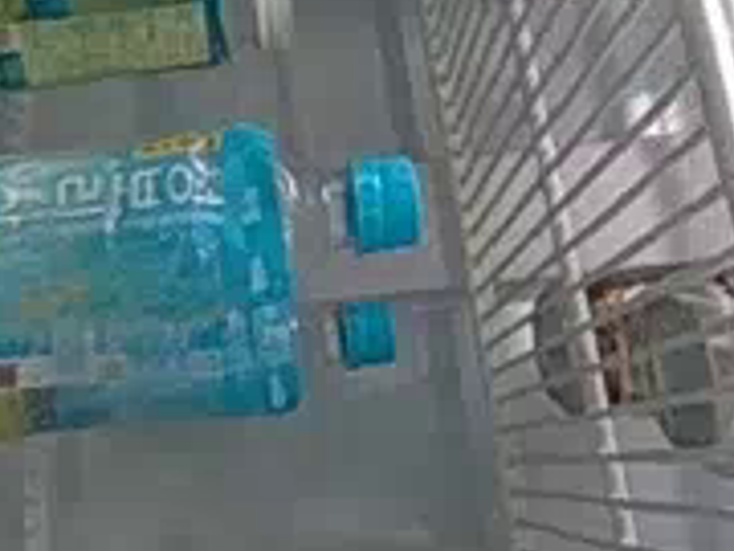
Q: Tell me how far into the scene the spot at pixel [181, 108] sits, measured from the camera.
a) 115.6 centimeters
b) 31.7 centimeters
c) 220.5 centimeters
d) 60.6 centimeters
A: d)
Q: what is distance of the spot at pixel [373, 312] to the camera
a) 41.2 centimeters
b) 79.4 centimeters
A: a)
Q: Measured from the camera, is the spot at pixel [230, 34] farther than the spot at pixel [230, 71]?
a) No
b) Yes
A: a)
